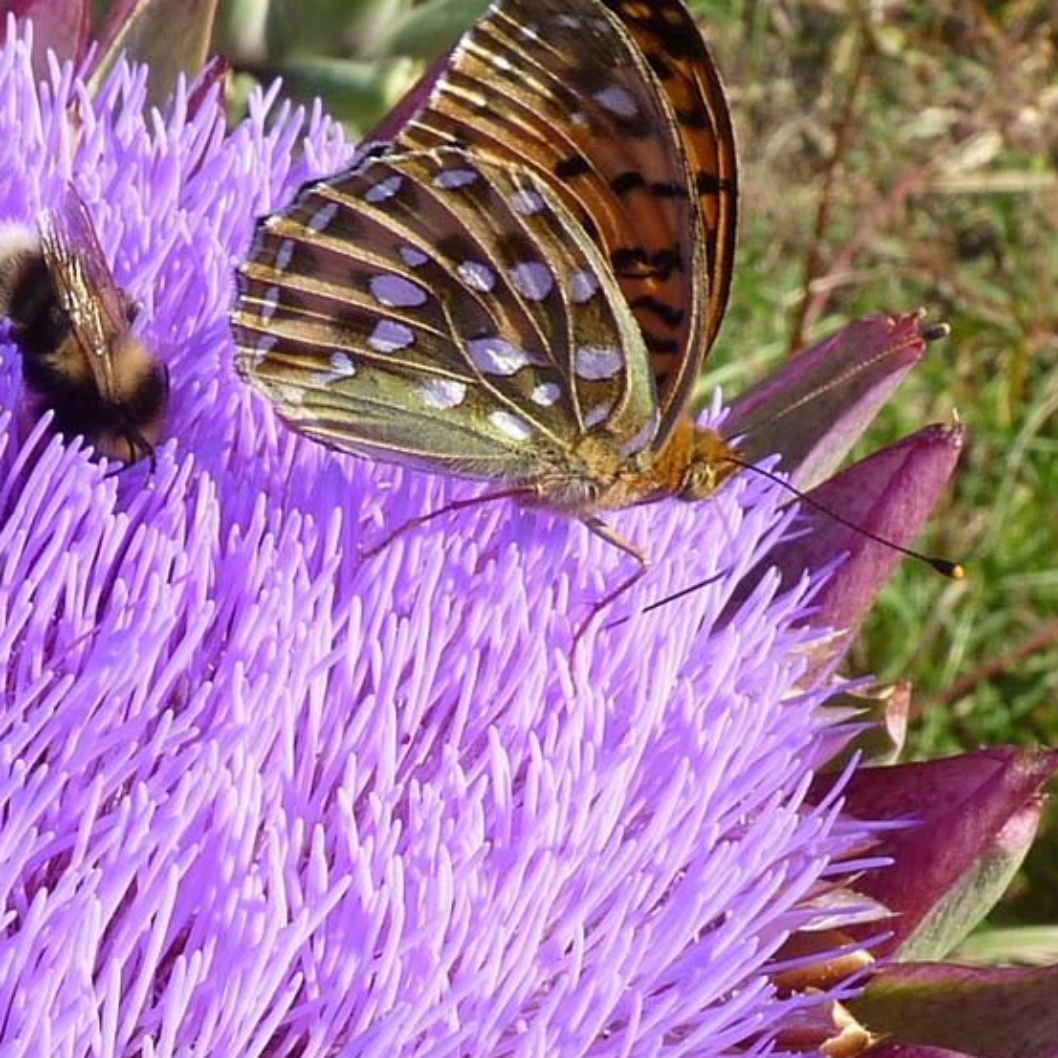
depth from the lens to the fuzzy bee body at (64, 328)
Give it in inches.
Somewhere near 8.8 inches.

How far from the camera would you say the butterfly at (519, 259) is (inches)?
Looks like 9.3 inches.

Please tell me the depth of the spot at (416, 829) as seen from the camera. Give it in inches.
8.3 inches from the camera.

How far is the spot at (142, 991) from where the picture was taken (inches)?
I'd estimate 7.9 inches.

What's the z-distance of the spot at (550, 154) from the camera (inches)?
Depth: 9.4 inches.

